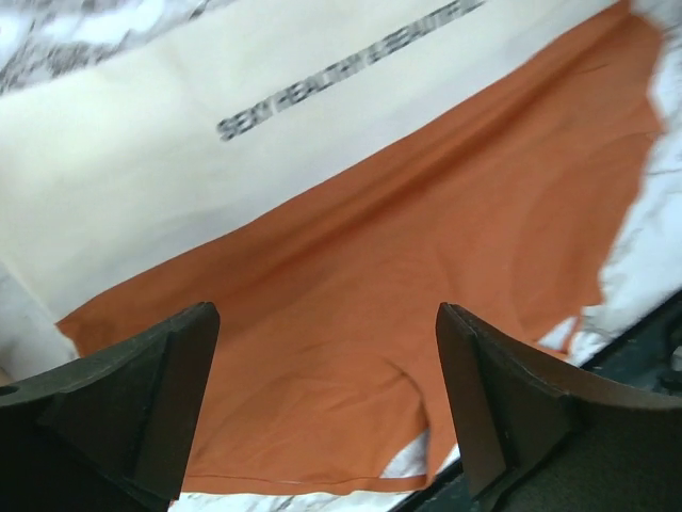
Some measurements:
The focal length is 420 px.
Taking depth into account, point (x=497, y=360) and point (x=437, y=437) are 203 millimeters apart.
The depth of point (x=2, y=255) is 148 millimeters.
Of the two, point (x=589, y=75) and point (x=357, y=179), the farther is point (x=589, y=75).
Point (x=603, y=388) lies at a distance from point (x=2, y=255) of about 186 millimeters.
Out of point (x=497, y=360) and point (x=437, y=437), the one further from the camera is point (x=437, y=437).
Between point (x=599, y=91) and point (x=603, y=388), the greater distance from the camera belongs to point (x=599, y=91).
